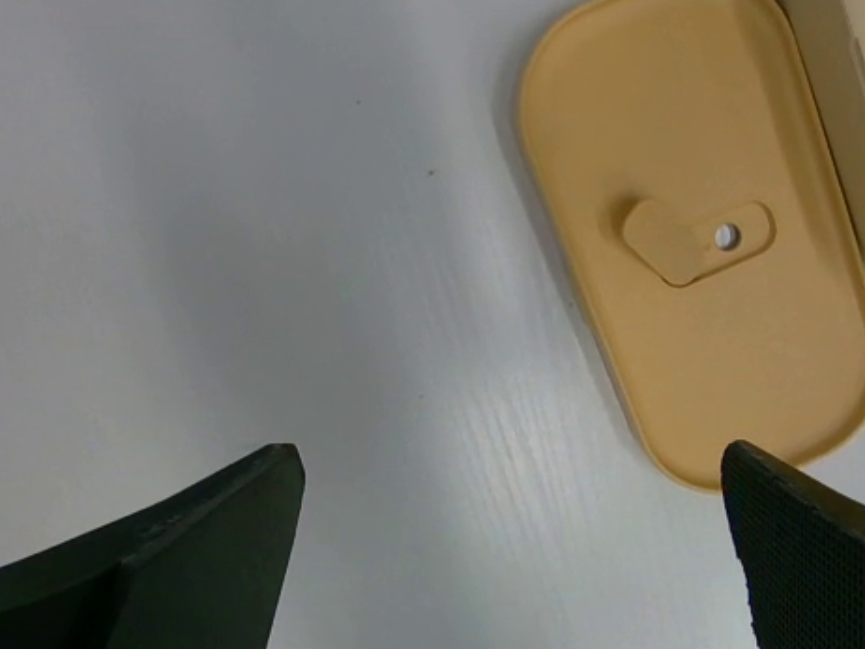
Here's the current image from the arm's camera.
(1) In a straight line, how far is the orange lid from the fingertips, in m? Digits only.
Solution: 0.153
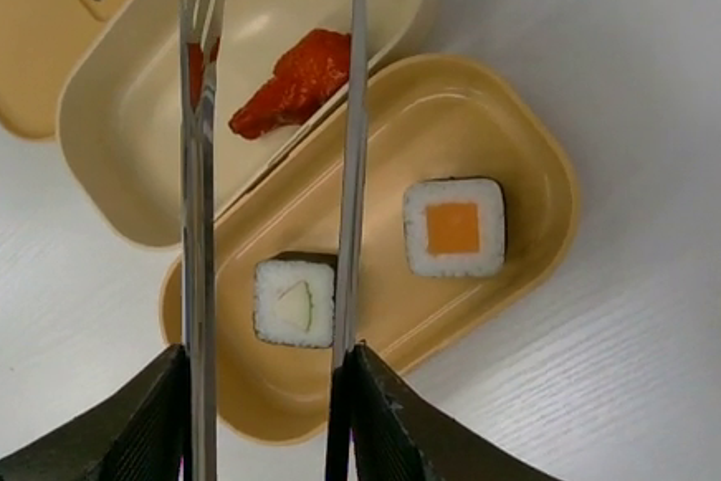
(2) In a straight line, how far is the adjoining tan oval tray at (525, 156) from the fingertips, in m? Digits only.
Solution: 0.174
